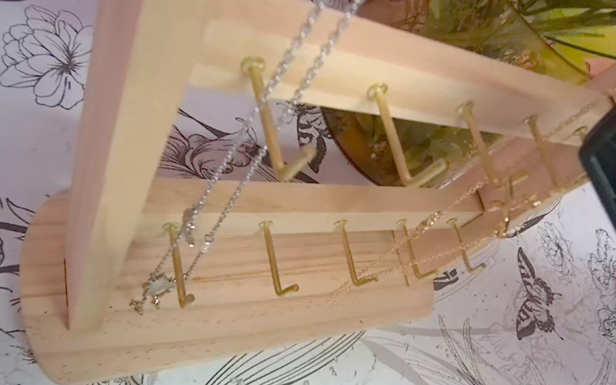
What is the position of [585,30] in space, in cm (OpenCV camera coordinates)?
(15.6, -8.5, 24.5)

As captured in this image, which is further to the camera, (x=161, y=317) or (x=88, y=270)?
(x=161, y=317)

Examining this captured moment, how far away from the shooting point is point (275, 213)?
0.651ft

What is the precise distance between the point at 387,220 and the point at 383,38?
11.9cm

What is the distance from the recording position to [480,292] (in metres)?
0.37

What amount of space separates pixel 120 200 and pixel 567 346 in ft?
1.37

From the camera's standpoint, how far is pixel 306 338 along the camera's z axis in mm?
272

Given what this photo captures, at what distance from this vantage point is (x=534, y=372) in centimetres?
36.0

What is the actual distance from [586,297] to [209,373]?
402 mm

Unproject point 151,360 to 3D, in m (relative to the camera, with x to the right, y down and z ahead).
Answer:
(-0.075, 0.078, 0.229)

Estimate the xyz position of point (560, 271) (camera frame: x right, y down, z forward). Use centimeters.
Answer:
(26.5, 7.8, 44.0)

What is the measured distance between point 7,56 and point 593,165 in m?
0.30

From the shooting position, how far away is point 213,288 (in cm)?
25.7

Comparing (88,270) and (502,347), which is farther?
(502,347)

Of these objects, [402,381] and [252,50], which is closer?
[252,50]

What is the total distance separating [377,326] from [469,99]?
0.621ft

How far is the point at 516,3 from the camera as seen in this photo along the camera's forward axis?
10.38 inches

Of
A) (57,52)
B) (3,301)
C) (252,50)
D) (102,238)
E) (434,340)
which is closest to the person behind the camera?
(252,50)

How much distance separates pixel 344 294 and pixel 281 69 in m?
0.20

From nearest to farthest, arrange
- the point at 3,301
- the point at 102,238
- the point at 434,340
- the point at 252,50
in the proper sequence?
the point at 252,50 < the point at 102,238 < the point at 3,301 < the point at 434,340

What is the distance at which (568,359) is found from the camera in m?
0.39

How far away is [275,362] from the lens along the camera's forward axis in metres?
0.27

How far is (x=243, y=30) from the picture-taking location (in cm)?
11.2
